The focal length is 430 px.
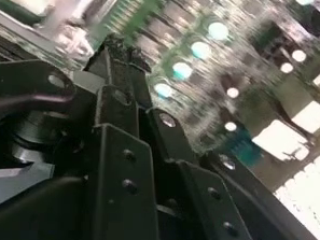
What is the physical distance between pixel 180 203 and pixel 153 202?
0.59 inches

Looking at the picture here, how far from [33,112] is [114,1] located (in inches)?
4.37

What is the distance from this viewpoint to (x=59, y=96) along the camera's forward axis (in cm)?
10.5

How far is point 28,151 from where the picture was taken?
10.4cm

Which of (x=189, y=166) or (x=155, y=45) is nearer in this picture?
(x=189, y=166)

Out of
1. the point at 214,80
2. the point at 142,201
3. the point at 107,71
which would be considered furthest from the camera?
the point at 214,80

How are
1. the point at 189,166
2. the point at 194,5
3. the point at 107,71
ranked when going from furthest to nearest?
the point at 194,5, the point at 107,71, the point at 189,166

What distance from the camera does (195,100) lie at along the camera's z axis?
9.40 inches

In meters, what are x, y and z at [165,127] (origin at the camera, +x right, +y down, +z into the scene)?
(0.001, 0.002, 0.124)

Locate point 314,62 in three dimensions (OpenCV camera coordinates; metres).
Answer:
(0.076, -0.029, 0.228)

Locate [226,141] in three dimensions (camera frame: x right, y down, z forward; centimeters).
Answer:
(3.7, 1.2, 25.8)

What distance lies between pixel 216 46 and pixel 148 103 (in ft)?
0.305

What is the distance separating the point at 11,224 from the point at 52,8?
14.2cm

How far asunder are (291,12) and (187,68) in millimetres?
56

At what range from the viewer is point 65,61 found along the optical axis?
216mm

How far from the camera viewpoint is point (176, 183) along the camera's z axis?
0.101m

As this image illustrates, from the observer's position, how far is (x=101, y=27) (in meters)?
0.206

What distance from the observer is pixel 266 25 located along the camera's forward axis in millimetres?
217

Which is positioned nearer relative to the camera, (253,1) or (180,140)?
(180,140)

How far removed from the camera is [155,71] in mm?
225

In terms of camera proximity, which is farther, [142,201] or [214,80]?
[214,80]

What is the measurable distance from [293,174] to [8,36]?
15.9 cm

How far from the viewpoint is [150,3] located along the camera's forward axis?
0.663 feet
